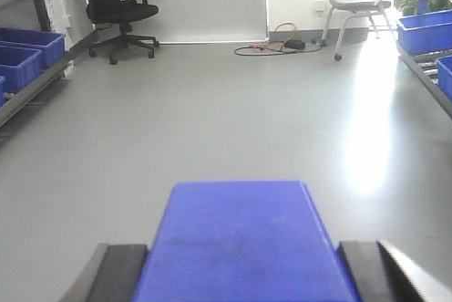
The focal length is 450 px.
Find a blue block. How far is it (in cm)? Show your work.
Position in the image: (246, 299)
Endpoints: (139, 282), (352, 282)
Size in the image = 352 − 139 = 213 px
Physical size ≈ 4.0 cm
Depth = focal length × physical size / size in the image = 450 × 4.0 / 213 = 8.5 cm
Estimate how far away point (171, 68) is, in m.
3.568
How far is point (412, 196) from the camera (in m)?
1.877
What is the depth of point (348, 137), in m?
2.376
